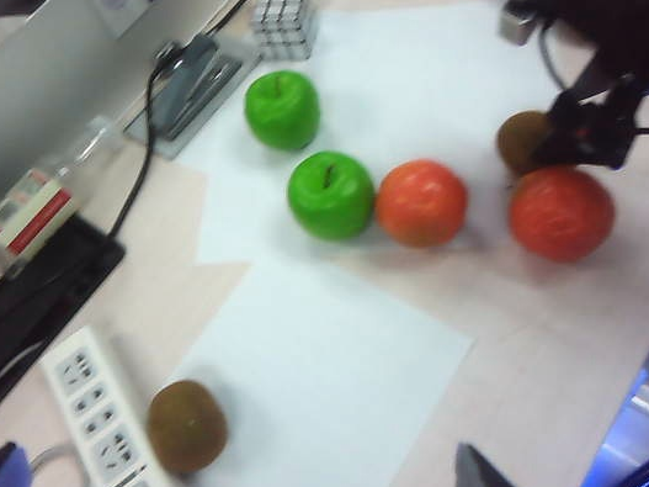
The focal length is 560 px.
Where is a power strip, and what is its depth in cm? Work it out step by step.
Pixel: (92, 392)
Opposite edges: (79, 451), (143, 420)
Apparent span = √((143 − 79)² + (451 − 420)²) = 71 px
True span ≈ 5.8 cm
Distance = focal length × true span ÷ apparent span = 560 × 5.8 ÷ 71 = 45.7 cm
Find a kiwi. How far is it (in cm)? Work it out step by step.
Pixel: (186, 423)
Opposite edges: (166, 387), (205, 465)
Apparent span = √((205 − 166)² + (465 − 387)²) = 87 px
True span ≈ 6.7 cm
Distance = focal length × true span ÷ apparent span = 560 × 6.7 ÷ 87 = 43.1 cm
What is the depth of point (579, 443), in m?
0.402
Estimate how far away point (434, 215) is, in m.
0.448
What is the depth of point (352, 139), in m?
0.588
